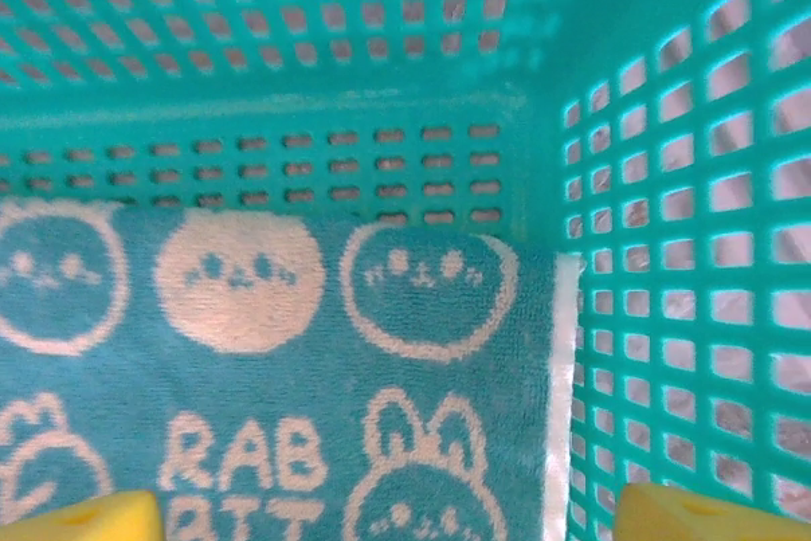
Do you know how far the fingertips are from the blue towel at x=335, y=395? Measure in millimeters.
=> 67
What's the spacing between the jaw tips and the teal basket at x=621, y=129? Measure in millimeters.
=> 104
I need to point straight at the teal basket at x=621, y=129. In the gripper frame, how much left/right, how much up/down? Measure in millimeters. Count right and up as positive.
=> 57, 59
